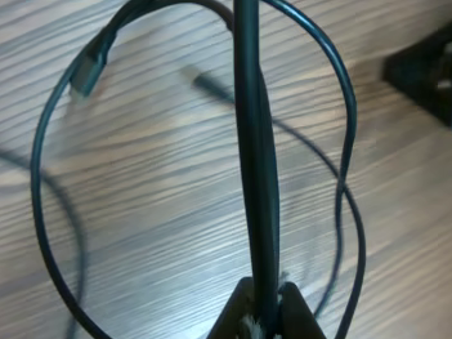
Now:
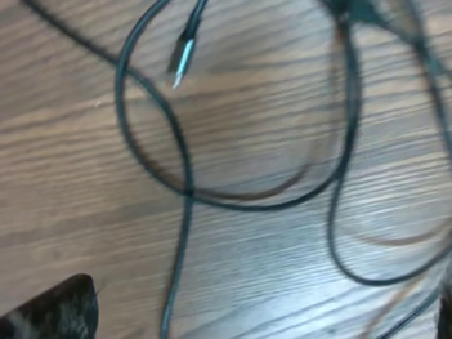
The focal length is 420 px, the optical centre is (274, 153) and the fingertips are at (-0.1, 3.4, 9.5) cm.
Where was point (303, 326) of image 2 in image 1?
out of view
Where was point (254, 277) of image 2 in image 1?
[119, 336]
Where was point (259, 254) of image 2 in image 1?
[121, 314]
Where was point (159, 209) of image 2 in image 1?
[13, 289]
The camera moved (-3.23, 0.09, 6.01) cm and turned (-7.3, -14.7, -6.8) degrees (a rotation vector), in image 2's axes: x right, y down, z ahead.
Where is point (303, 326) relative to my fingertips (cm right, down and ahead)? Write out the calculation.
Same point in image 1: out of view, so can't triangulate
Depth by eye: about 30.3 cm
Right of the camera = (x - centre x) * depth / focal length = (303 - 274) * 30.3 / 420 = 2.1 cm
Down from the camera = (y - centre y) * depth / focal length = (326 - 153) * 30.3 / 420 = 12.5 cm
Offset = (right, down, depth) - fingertips = (2.1, 12.5, 30.3) - (-0.1, 3.4, 9.5) = (2.2, 9.1, 20.8) cm
If I closed now, would that point be between the fingertips? no
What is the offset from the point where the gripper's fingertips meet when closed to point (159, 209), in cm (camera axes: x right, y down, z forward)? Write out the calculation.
Same point in image 1: (13, 289)
Lens distortion: small, but the point shifts too little to triangulate reliably
Depth by eye: about 27.6 cm
Right of the camera = (x - centre x) * depth / focal length = (159 - 274) * 27.6 / 420 = -7.6 cm
Down from the camera = (y - centre y) * depth / focal length = (209 - 153) * 27.6 / 420 = 3.7 cm
Offset = (right, down, depth) - fingertips = (-7.6, 3.7, 27.6) - (-0.1, 3.4, 9.5) = (-7.5, 0.3, 18.1) cm
If I closed now, would that point be between the fingertips? no
